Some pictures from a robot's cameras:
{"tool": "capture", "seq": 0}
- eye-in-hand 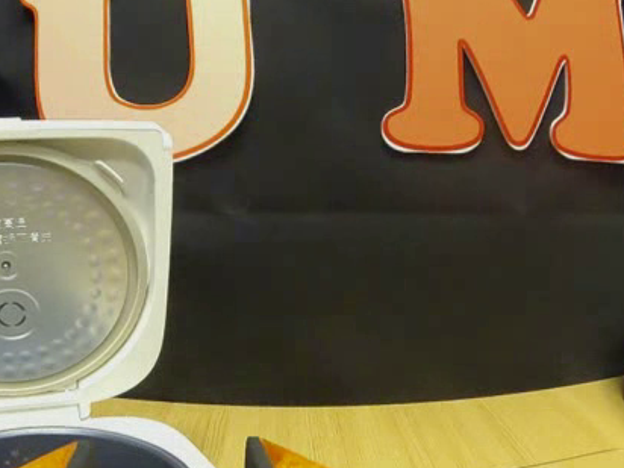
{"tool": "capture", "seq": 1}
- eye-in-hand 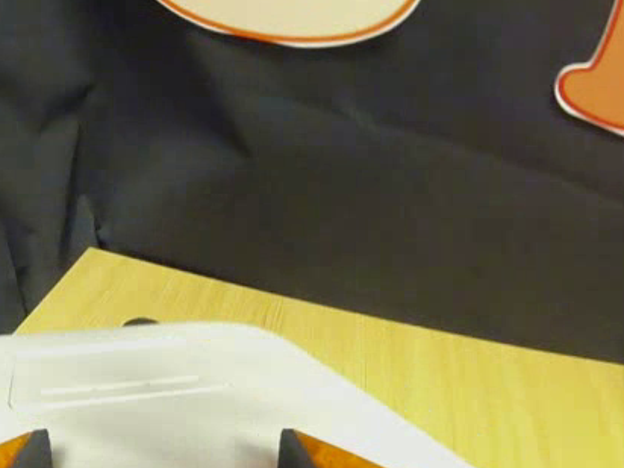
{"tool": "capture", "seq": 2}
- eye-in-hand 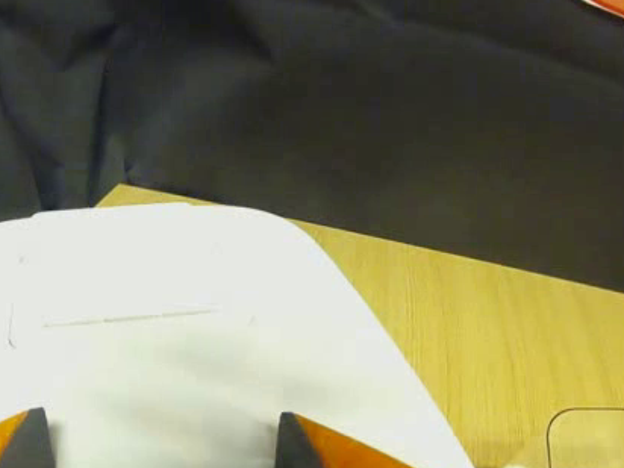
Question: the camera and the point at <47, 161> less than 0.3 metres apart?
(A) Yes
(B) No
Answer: B

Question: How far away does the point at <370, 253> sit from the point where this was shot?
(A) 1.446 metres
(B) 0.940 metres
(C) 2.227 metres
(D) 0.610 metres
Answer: D

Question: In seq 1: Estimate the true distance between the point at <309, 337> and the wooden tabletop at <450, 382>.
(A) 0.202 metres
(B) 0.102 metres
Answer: A

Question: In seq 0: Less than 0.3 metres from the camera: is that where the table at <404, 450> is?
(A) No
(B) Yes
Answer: A

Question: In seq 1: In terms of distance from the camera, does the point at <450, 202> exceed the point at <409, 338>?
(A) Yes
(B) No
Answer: B

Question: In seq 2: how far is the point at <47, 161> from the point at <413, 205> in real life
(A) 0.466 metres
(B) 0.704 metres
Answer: A

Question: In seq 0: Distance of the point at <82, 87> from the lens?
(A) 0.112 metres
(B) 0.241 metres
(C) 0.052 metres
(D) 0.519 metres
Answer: D

